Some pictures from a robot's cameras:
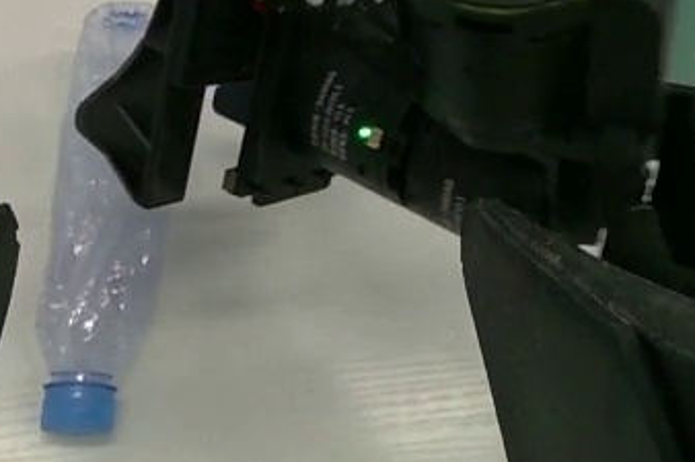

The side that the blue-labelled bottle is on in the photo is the left.
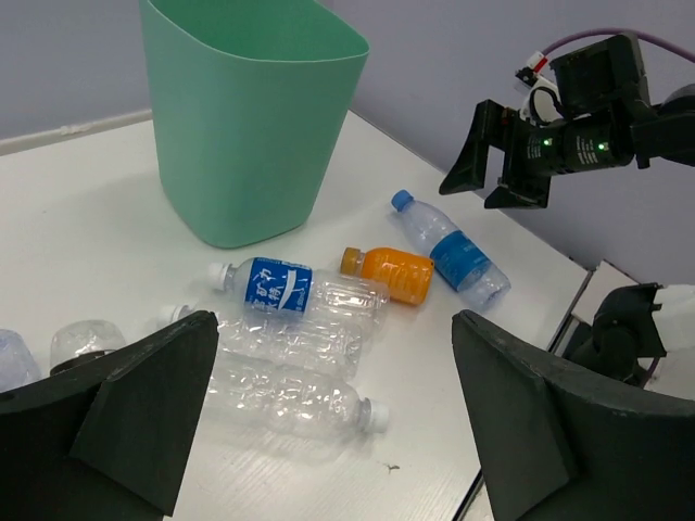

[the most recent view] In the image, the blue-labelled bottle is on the right.
